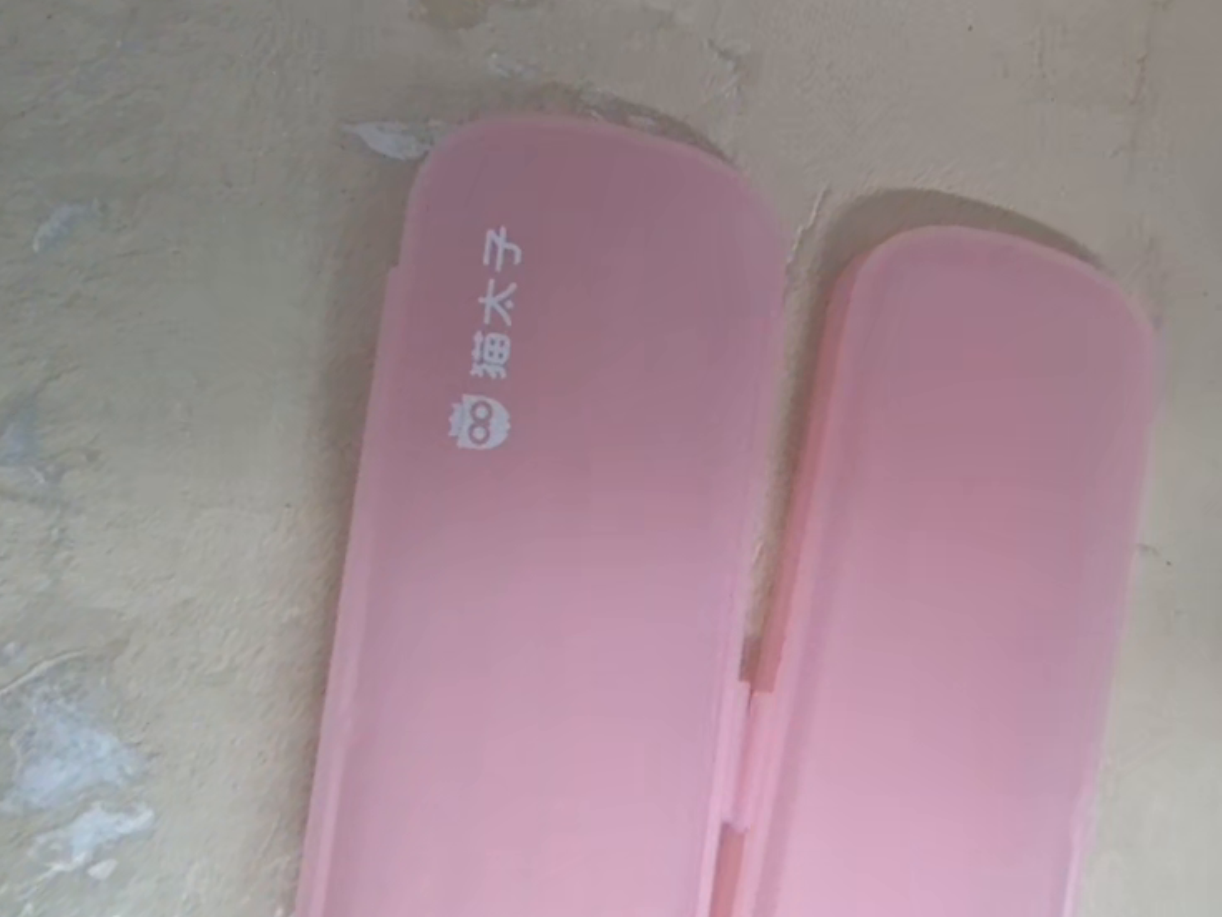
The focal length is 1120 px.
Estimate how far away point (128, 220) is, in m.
0.21
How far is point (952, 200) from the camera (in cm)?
25.1
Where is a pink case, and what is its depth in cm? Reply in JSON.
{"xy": [543, 580], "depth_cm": 20.5}
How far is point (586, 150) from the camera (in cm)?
21.0
